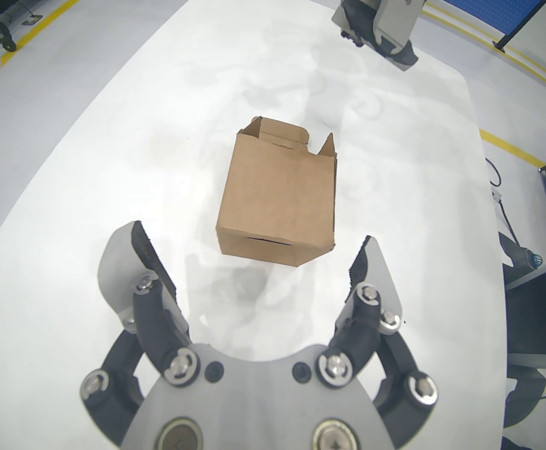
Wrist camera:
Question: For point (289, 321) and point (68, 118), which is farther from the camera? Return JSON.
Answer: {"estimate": "point (68, 118)"}

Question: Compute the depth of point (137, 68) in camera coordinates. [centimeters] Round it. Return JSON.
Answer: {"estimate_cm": 27}

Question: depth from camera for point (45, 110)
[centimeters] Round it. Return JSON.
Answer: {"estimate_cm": 92}

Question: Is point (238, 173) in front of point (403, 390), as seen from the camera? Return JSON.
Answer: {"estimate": false}

